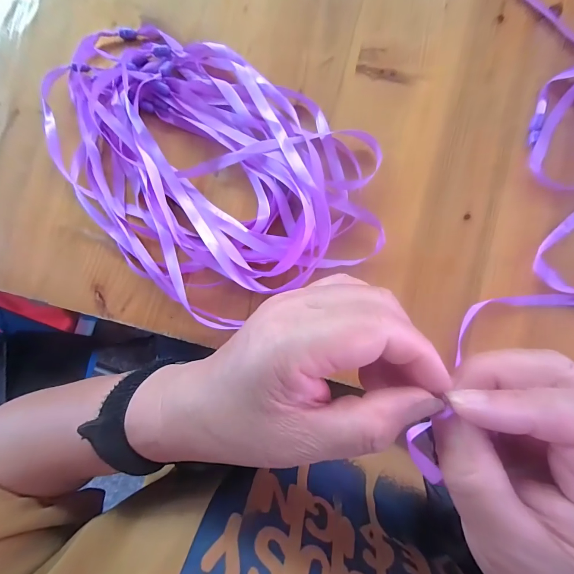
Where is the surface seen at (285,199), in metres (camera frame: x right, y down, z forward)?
(-0.002, -0.073, 0.269)

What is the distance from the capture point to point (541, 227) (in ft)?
0.80

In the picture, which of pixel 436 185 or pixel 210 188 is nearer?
pixel 436 185

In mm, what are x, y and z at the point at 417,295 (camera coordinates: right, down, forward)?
(105, 7, 258)

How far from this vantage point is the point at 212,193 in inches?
11.36

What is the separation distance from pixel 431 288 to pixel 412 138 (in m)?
0.13

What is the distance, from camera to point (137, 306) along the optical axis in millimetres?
291

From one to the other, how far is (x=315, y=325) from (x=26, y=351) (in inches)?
30.12

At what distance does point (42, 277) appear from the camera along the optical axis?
30.3 cm

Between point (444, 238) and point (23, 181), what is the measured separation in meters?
0.39

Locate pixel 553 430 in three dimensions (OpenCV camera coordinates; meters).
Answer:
(0.089, 0.048, 0.107)

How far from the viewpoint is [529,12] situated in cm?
26.1

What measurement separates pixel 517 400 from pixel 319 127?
9.54 inches

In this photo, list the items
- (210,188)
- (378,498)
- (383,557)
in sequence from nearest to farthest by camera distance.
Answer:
(383,557), (378,498), (210,188)

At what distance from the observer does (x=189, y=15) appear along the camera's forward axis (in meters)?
0.31

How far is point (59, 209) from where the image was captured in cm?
31.0

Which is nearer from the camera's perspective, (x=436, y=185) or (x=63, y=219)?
(x=436, y=185)

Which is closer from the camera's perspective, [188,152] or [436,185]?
[436,185]

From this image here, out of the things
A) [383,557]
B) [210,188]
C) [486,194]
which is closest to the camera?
[383,557]

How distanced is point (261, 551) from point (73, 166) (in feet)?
1.09

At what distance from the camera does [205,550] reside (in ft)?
0.52

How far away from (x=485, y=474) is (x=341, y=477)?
139mm

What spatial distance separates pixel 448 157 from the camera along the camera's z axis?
263 mm
